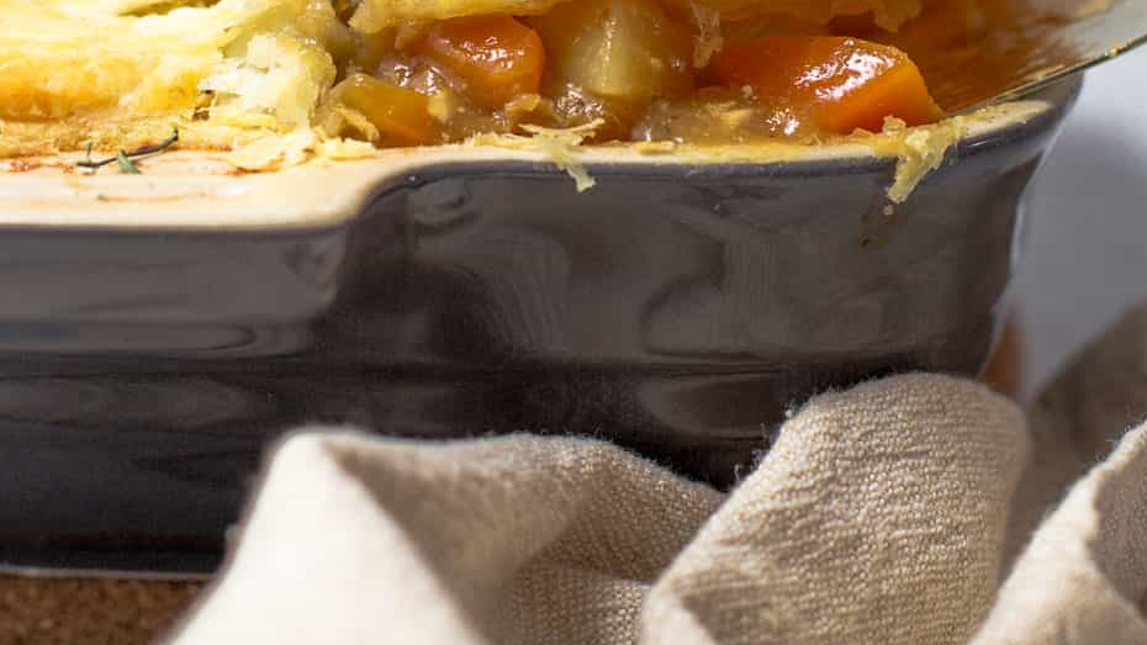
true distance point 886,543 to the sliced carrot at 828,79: 2 in
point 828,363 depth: 16 in
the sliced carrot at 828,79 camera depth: 15 in
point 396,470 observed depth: 14 in
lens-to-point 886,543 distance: 15 in
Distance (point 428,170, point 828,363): 2 in
